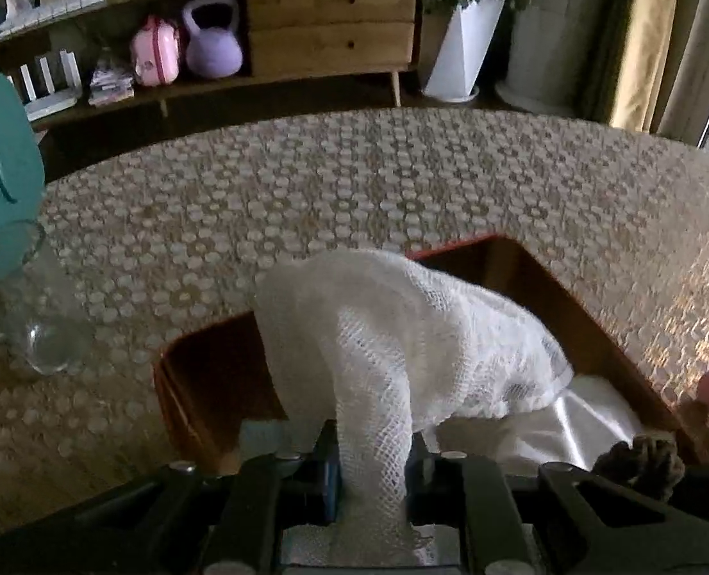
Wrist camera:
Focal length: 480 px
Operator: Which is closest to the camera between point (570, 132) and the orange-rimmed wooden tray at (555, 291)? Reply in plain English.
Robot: Of point (570, 132) and the orange-rimmed wooden tray at (555, 291), the shallower in depth is the orange-rimmed wooden tray at (555, 291).
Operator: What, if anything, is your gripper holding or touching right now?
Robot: I'm holding a piece of white, mesh-like fabric.
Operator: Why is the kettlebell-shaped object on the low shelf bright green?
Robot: It isn't green; the kettlebell-shaped object is purple.
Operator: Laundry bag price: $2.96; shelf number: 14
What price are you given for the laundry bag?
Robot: $2.96
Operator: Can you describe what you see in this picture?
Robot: My gripper is over a table with a flower-patterned covering, where white fabric sits at a reddish-brown tray near a clear glass, with a wooden cabinet, a pink item, a purple kettlebell and white planters in the background.
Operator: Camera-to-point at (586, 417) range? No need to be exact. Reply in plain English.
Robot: Looking through the camera, the point at (586, 417) is about 0.16 m away.
